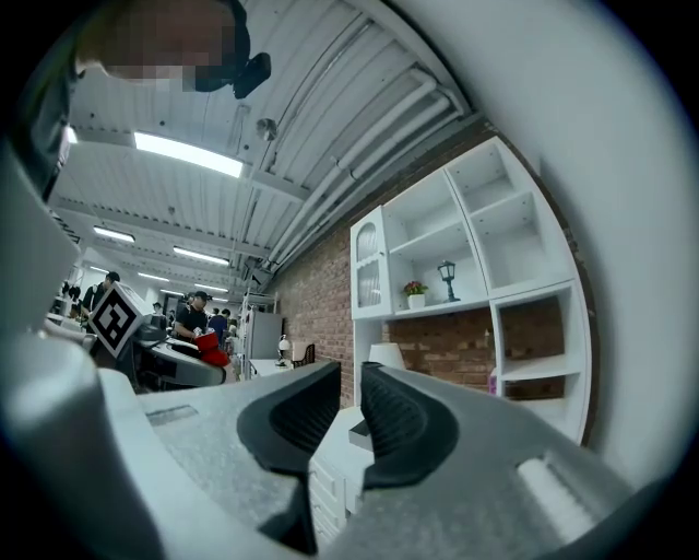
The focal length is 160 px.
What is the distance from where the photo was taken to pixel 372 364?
104 mm

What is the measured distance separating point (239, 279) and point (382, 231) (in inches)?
178.92

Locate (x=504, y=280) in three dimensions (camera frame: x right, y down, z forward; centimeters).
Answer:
(68.5, 1.0, 58.4)

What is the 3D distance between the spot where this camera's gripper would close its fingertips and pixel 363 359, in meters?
0.925

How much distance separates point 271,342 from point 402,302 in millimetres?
2547

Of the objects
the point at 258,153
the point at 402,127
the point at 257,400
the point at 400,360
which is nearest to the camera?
the point at 257,400

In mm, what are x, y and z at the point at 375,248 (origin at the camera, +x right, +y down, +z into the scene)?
(138, -170, 934)

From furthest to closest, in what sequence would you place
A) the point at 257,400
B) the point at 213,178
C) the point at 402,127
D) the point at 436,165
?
the point at 213,178, the point at 436,165, the point at 402,127, the point at 257,400

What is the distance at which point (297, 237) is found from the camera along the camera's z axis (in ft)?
7.583

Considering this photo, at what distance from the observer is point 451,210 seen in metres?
0.846

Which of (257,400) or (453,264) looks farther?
(453,264)

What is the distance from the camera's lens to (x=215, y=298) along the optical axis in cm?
403.0

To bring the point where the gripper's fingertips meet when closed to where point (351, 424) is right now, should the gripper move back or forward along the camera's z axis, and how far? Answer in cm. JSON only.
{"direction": "forward", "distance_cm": 50.0}

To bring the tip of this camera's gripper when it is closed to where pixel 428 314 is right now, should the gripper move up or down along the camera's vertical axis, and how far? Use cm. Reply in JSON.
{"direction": "down", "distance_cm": 13.2}

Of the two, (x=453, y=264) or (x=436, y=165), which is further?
(x=436, y=165)

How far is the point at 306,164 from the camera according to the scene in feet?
5.377

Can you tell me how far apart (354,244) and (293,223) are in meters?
1.300

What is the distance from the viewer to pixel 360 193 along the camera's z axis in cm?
170.5

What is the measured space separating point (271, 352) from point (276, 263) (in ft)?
5.562

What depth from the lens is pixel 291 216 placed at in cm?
245.0

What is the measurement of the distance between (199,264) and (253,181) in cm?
372.2

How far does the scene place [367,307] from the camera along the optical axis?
0.880m

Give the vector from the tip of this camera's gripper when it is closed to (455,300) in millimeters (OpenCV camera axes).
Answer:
(426, 35, 486)

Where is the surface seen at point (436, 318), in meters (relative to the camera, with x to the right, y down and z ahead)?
(0.493, 0.235, 0.880)

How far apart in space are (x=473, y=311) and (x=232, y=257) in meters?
4.388

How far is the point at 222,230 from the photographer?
2608 millimetres

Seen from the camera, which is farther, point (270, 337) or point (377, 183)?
point (270, 337)
